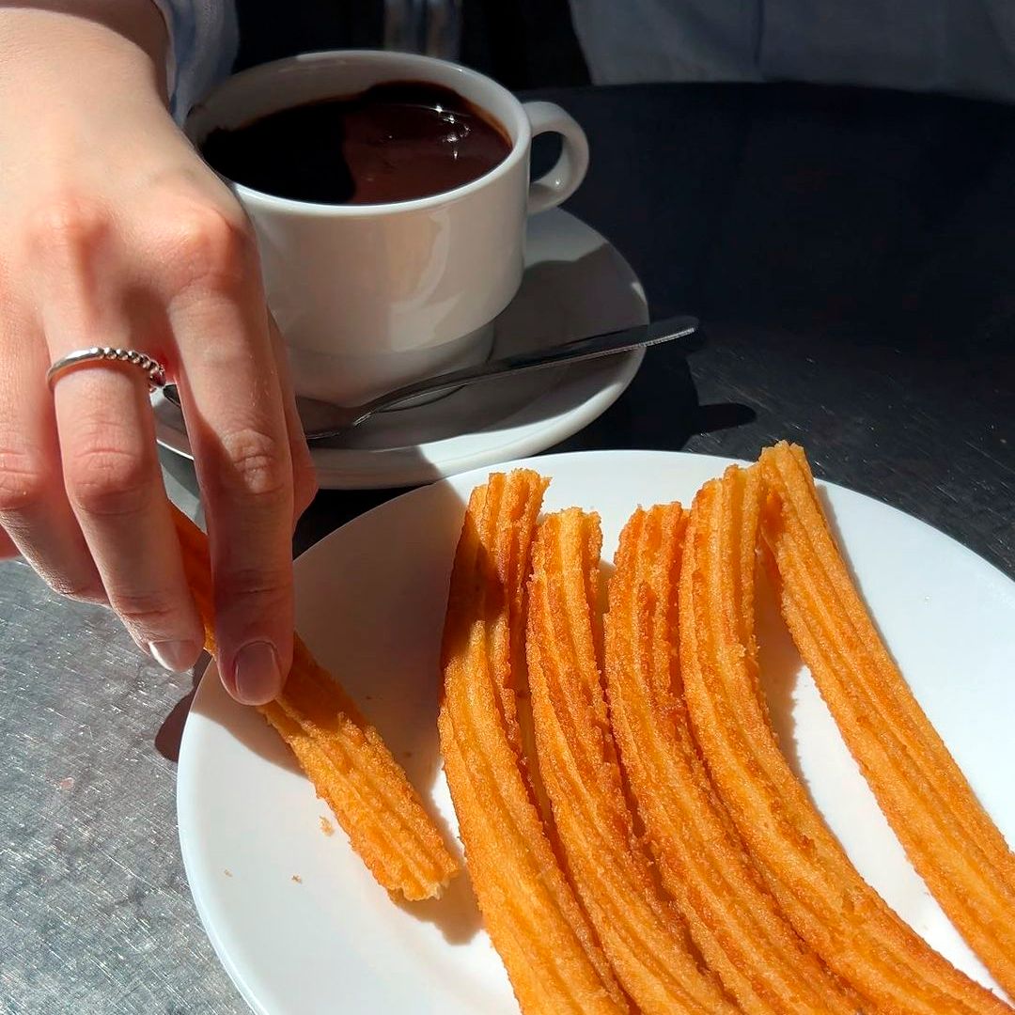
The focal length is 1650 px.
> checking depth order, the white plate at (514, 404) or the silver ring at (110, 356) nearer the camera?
The silver ring
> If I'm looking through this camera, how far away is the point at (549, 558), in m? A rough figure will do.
0.36 m
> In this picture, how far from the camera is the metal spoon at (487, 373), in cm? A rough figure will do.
41 cm
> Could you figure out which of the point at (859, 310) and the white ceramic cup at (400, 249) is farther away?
The point at (859, 310)
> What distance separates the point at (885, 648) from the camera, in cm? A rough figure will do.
35 cm
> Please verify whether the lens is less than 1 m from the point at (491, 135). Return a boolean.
True
